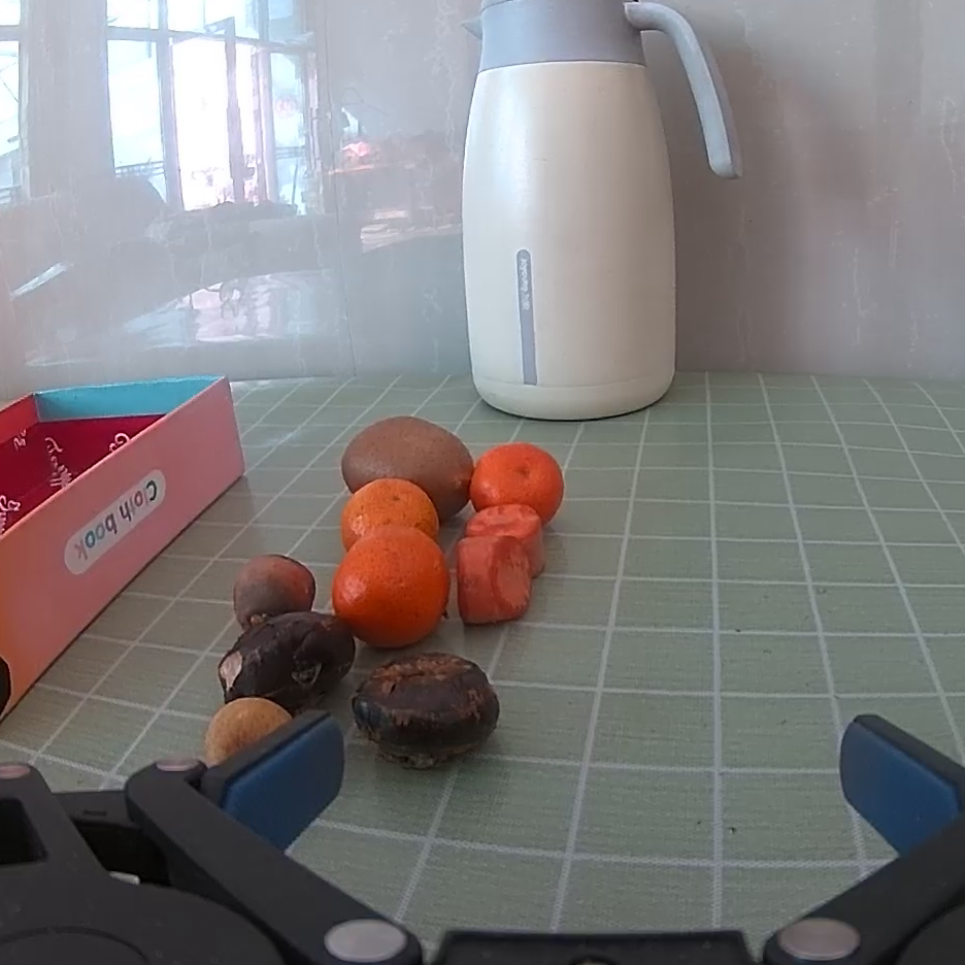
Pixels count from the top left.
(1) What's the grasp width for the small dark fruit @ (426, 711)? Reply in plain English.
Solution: It measures about 36 mm.
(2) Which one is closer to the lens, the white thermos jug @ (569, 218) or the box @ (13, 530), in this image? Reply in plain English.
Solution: It looks like the box is nearer.
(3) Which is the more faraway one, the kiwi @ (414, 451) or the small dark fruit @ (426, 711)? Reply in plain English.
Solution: The kiwi is farther.
